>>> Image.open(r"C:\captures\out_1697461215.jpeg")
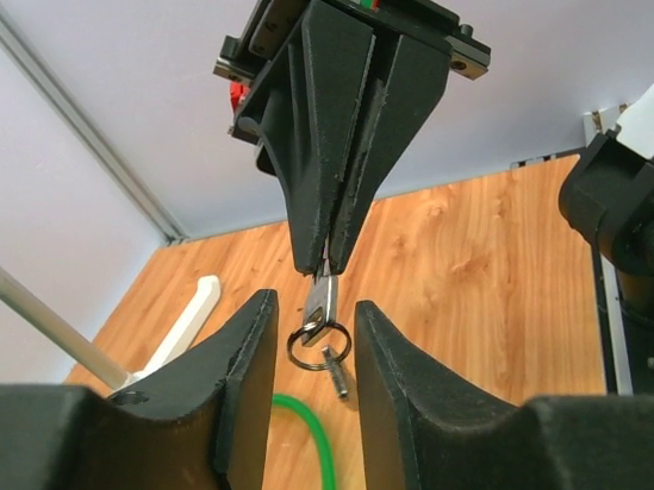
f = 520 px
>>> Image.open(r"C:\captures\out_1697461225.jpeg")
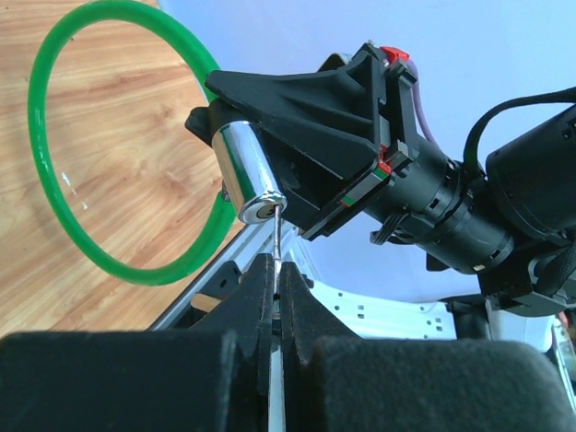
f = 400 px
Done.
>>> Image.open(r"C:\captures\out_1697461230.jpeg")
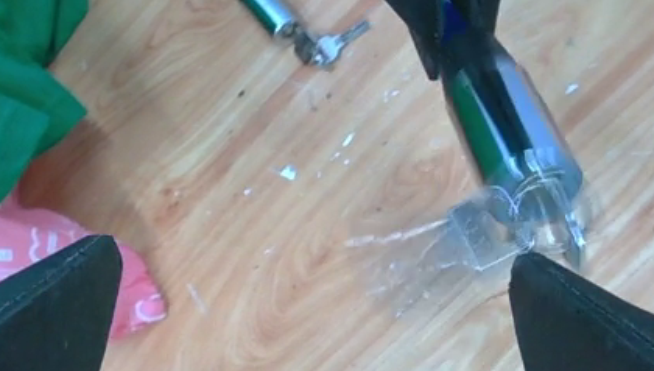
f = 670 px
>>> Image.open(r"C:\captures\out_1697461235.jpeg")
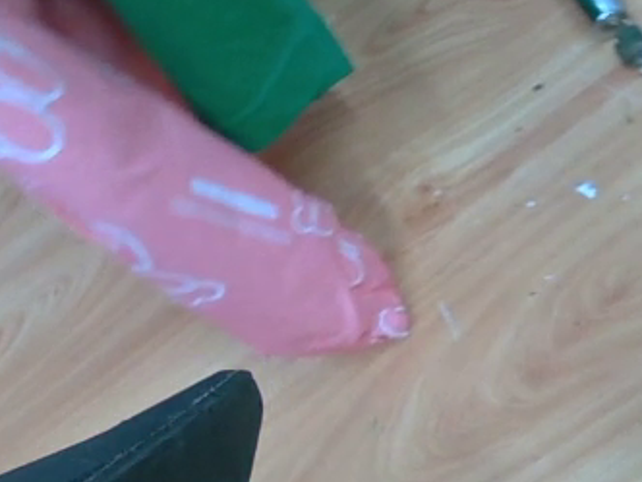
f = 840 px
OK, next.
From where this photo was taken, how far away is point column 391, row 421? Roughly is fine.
41 cm
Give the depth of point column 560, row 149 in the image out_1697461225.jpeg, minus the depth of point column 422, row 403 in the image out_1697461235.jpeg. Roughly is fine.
-21 cm
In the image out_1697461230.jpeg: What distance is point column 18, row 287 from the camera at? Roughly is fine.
11 cm
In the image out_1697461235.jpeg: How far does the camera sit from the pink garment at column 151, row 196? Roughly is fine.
30 cm
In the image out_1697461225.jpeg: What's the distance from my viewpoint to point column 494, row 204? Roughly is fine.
23 cm
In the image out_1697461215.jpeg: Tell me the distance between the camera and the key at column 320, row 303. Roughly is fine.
14 cm
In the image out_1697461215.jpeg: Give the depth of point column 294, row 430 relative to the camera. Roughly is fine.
48 cm
